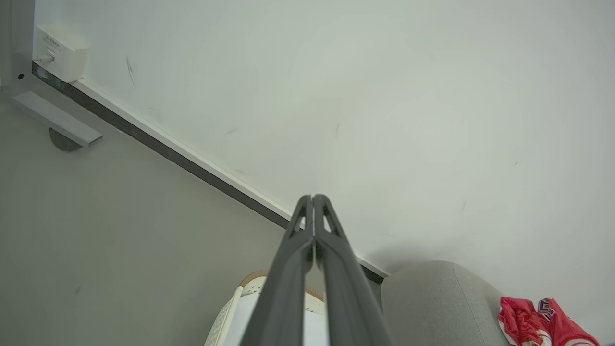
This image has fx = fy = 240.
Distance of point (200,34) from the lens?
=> 19.0in
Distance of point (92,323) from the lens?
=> 14.4in
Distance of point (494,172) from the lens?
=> 23.6in
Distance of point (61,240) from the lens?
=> 15.9in
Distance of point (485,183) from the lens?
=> 24.4in
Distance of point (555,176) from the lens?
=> 23.0in
